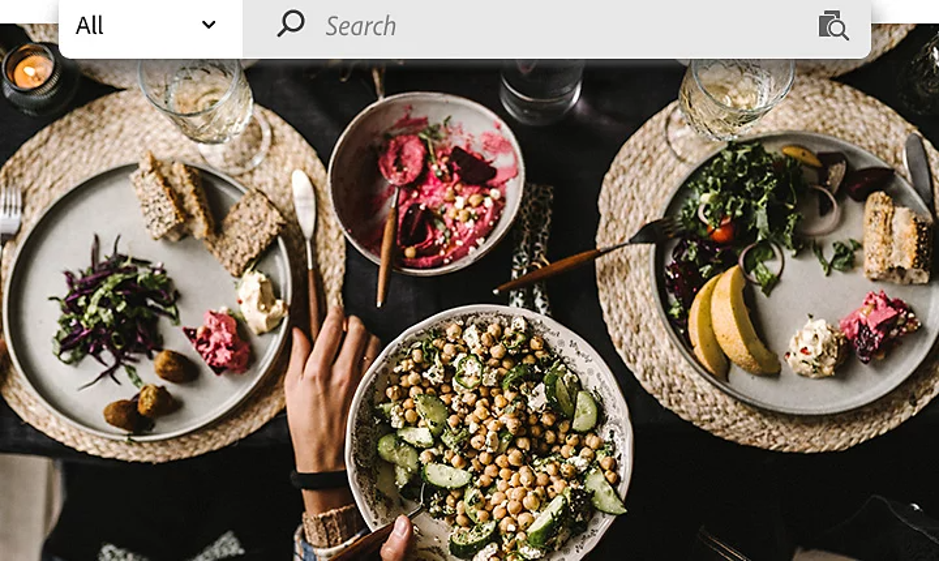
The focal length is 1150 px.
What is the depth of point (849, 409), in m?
1.00
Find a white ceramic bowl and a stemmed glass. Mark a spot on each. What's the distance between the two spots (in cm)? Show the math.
White ceramic bowl: pixel (371, 183), depth: about 106.3 cm
Stemmed glass: pixel (724, 102), depth: about 103.3 cm
Offset across the image: about 32.8 cm
Depth offset = 106.3 - 103.3 = 3.0 cm
Distance = sqrt(offset across the image^2 + depth offset^2) = sqrt(32.8^2 + 3.0^2) = 32.9 cm
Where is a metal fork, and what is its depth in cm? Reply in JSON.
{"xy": [592, 255], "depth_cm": 103.3}
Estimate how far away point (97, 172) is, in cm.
105.5
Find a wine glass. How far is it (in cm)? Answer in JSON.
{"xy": [210, 110], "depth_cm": 100.4}
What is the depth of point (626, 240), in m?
1.05
